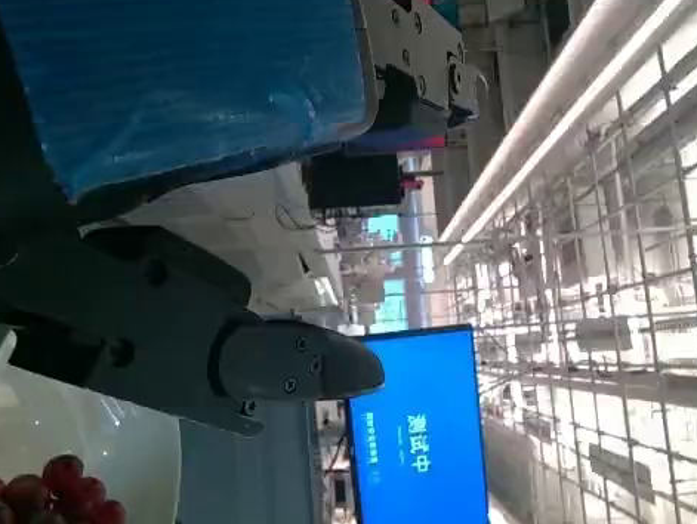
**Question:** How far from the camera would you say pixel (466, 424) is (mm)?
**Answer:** It's roughly 1382 mm from the lens.

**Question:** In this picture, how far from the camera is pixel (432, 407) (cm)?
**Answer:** Roughly 138.7 cm from the viewpoint.

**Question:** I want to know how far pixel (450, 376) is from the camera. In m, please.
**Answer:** Pixel (450, 376) sits about 1.399 m away.

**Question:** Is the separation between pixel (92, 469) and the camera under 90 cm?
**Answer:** Yes

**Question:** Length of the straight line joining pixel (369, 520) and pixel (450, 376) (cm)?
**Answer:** Roughly 38.3 cm.

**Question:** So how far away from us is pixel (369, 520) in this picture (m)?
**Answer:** The depth is 1.333 m.

